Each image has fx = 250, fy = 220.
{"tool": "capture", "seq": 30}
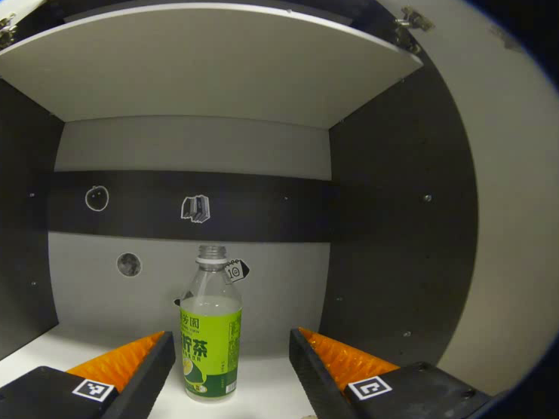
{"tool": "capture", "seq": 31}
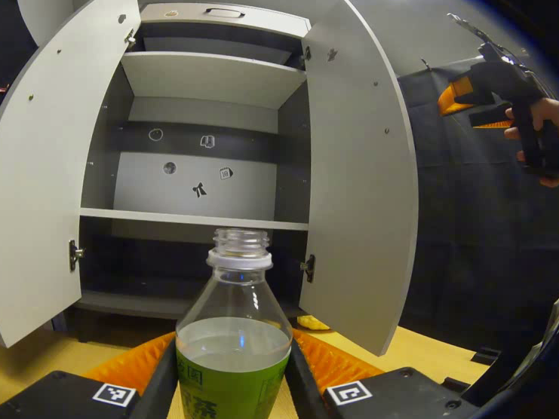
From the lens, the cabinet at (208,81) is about 58.7 cm away.
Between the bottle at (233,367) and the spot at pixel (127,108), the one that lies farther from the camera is the spot at pixel (127,108).
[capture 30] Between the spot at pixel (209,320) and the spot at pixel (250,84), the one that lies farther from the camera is the spot at pixel (250,84).
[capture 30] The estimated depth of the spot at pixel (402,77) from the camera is 22.6 cm.
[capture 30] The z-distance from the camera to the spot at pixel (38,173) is 23.1 cm.
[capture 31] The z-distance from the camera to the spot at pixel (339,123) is 42.1 cm.
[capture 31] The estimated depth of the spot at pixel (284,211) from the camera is 68.2 cm.
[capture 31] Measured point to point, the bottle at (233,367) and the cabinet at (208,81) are 73.3 cm apart.
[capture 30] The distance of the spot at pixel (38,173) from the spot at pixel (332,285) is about 52.7 cm.
